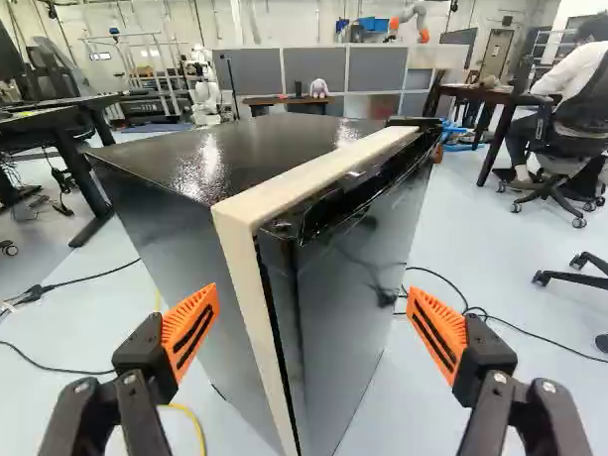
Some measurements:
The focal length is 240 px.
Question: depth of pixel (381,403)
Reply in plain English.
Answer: The distance from the camera to pixel (381,403) is 28.4in.

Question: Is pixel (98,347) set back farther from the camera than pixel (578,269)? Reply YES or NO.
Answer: NO

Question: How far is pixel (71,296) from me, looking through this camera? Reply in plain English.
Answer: The distance between the camera and pixel (71,296) comes out to 46.8in.

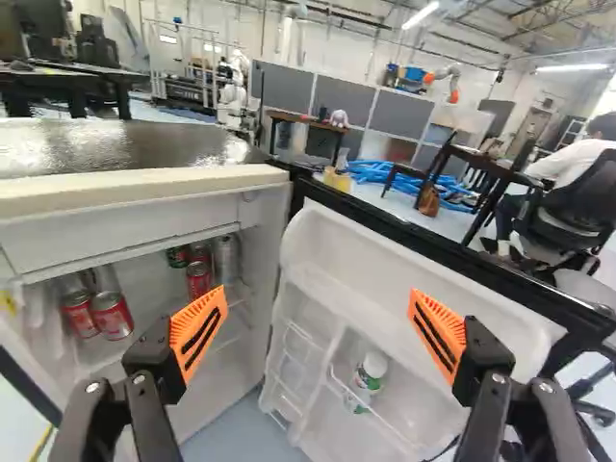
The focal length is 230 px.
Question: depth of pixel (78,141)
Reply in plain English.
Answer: The distance from the camera to pixel (78,141) is 13.6in.

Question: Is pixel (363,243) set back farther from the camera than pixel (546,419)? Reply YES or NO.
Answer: YES

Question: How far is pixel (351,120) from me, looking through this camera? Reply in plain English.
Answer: The distance between the camera and pixel (351,120) comes out to 129.8in.

